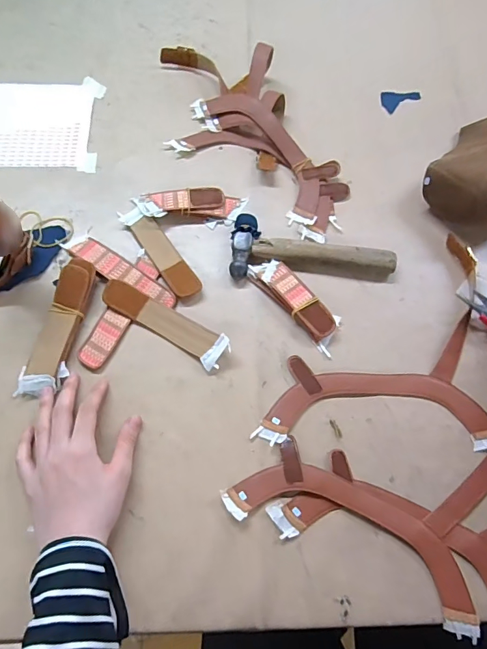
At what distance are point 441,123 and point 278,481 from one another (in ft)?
1.694

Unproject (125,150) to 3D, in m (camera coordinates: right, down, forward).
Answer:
(-0.153, -0.226, 0.551)

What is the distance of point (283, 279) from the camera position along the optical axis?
18.50 inches

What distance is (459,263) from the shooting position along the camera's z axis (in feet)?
1.622

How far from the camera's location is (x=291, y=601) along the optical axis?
36.8cm

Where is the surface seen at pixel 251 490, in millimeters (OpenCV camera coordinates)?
(8, 156, 400)

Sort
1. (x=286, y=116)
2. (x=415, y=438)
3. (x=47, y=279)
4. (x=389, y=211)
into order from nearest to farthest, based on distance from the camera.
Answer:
(x=415, y=438) → (x=47, y=279) → (x=389, y=211) → (x=286, y=116)

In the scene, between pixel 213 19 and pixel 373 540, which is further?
pixel 213 19

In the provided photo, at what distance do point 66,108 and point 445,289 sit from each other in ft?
1.778

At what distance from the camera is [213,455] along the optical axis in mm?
415

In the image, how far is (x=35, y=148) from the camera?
54.8cm

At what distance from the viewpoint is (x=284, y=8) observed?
0.651 metres

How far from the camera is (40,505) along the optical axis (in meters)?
0.371

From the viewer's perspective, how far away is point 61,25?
2.023 feet

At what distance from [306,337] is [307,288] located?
2.18 inches

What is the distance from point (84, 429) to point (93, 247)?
0.212 meters

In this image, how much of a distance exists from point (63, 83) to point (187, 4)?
9.61 inches

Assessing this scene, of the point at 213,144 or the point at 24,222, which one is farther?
the point at 213,144

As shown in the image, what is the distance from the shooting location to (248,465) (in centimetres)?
40.9

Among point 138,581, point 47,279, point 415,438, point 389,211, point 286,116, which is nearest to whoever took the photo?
point 138,581

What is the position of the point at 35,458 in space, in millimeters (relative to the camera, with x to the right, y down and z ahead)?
(-192, 123, 391)

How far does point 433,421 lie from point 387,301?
138mm
